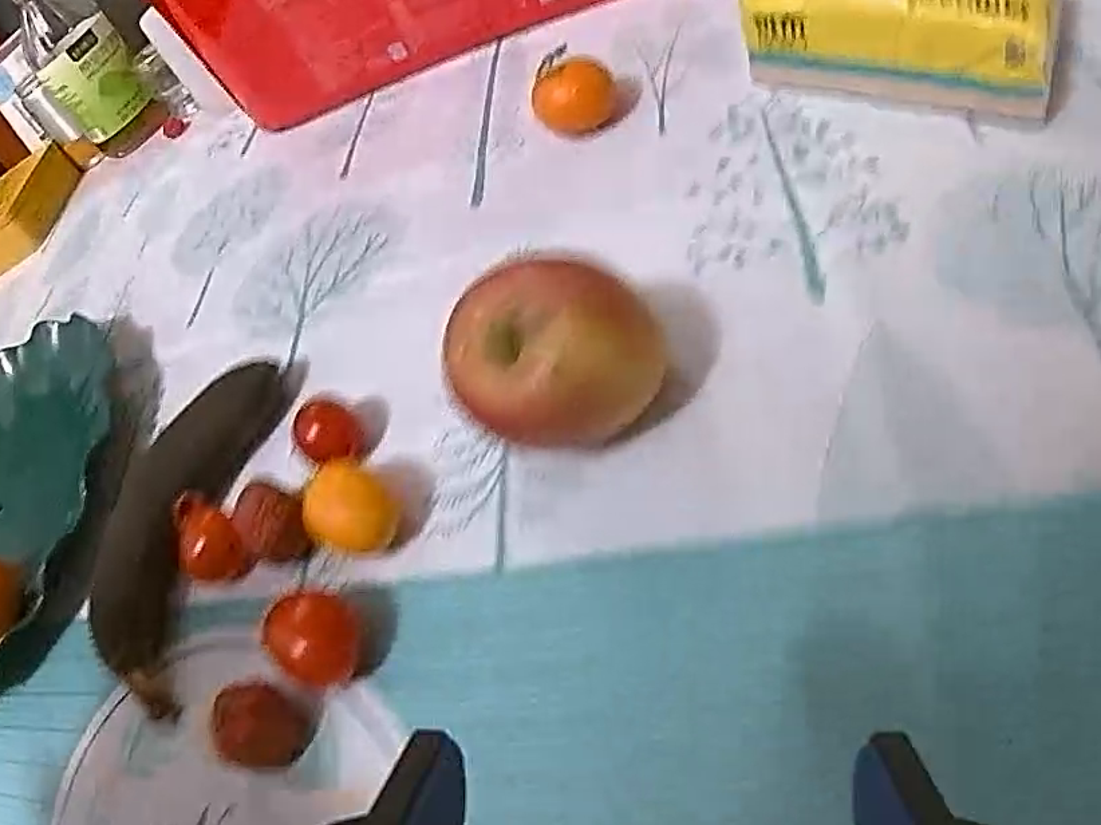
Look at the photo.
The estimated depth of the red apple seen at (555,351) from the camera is 22.8 centimeters.
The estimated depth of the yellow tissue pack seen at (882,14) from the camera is 27.5 centimeters.
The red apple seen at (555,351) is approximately 6.9 centimeters in width.
